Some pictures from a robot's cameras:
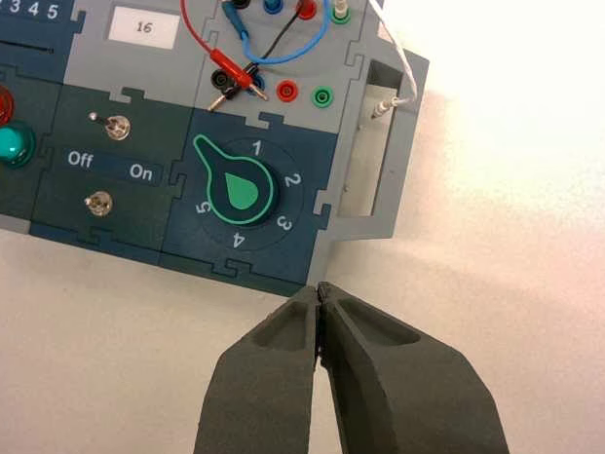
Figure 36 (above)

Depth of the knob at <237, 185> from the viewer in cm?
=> 25.3
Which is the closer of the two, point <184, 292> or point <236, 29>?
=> point <236, 29>
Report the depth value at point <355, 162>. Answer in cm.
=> 30.4
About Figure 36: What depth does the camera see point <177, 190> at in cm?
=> 27.8
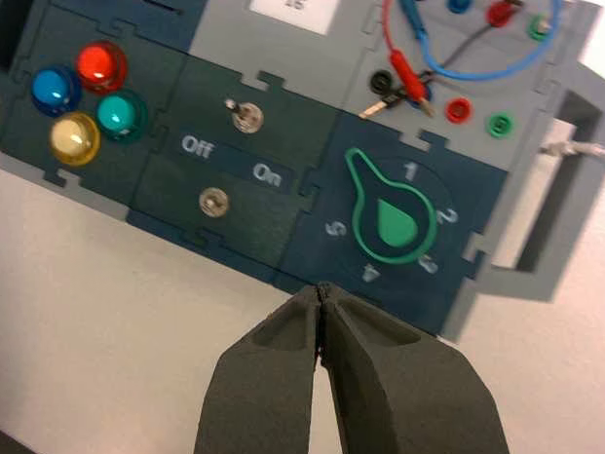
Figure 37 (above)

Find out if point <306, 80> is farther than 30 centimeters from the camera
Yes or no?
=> No.
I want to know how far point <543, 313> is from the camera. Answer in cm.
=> 30.7
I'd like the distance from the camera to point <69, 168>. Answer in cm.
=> 25.9
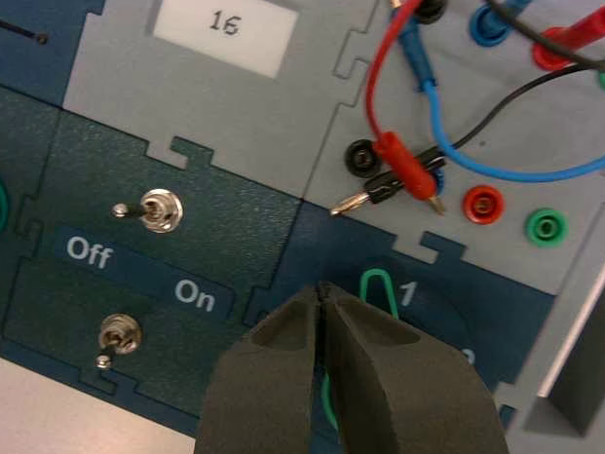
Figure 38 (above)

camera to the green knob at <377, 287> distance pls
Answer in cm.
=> 15.7
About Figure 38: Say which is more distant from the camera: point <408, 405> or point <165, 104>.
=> point <165, 104>
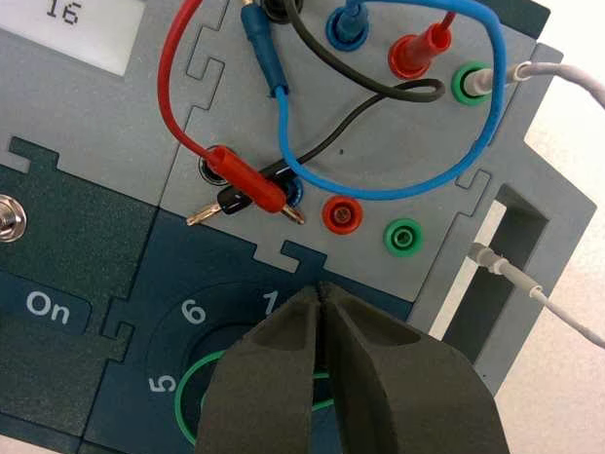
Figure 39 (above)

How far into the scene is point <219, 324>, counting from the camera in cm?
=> 15.5
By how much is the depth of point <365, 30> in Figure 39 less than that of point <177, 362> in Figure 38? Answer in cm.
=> 3.4
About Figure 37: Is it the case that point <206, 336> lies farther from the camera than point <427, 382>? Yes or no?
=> Yes.
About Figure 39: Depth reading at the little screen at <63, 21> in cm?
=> 13.2
